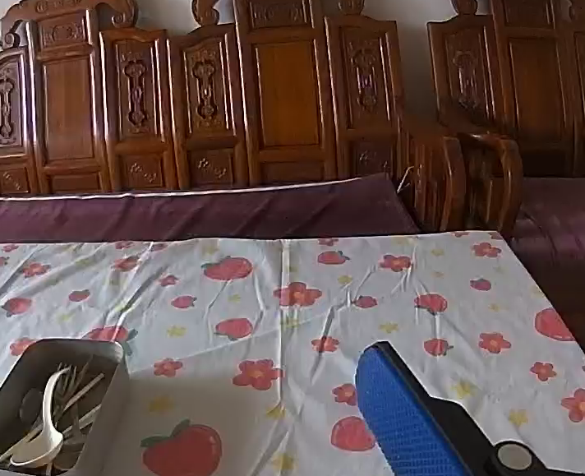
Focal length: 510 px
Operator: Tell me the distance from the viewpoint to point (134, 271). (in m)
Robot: 0.801
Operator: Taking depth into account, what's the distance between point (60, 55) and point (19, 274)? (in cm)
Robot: 96.4
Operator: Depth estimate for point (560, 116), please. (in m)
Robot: 1.425
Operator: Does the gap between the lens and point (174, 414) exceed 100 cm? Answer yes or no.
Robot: no
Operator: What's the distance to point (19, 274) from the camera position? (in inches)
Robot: 31.1
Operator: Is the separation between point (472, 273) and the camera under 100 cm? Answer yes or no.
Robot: yes
